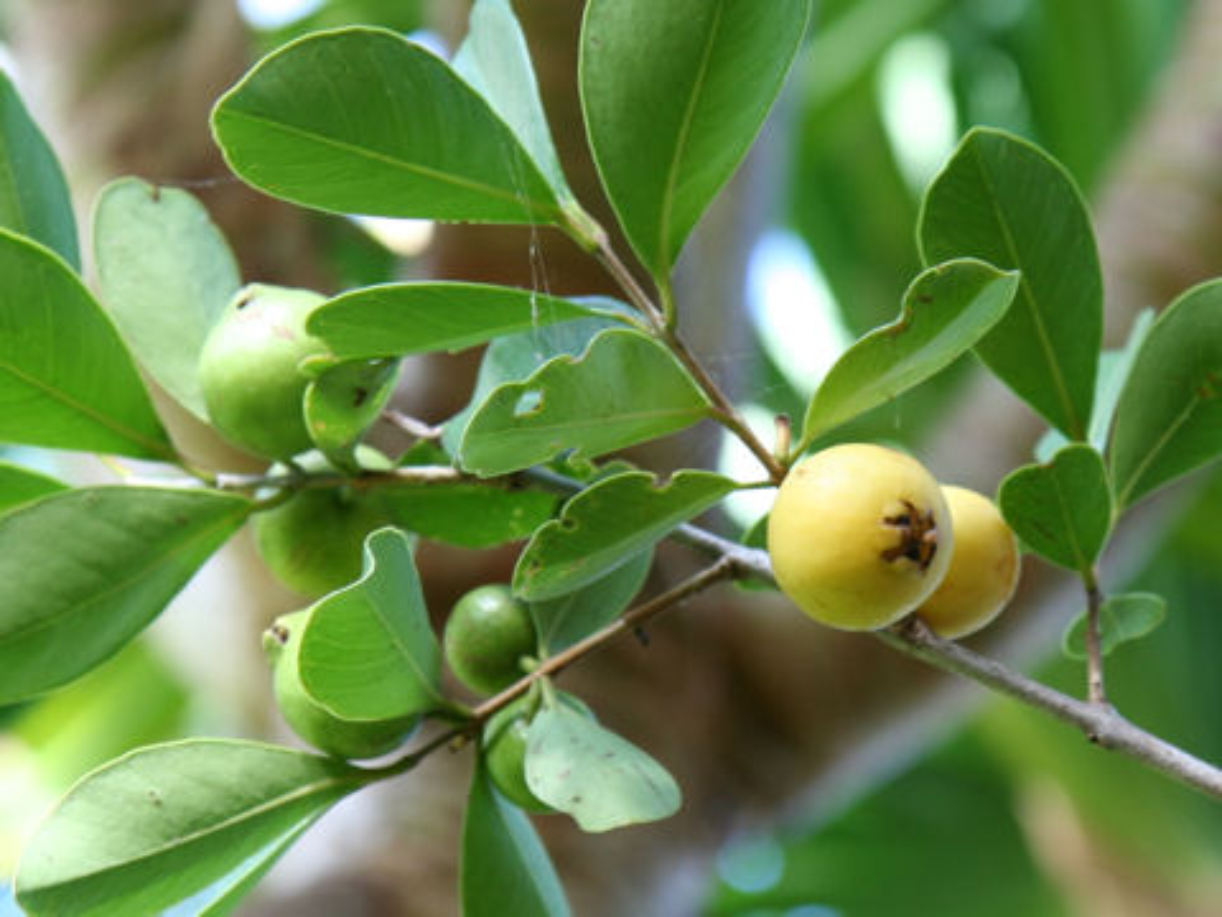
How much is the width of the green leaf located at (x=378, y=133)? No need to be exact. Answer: Approximately 0.03 m
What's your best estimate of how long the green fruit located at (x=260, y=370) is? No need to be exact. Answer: Approximately 0.03 m
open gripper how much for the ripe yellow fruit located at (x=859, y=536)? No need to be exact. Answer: Approximately 0.03 m
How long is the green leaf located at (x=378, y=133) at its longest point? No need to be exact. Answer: Approximately 0.05 m
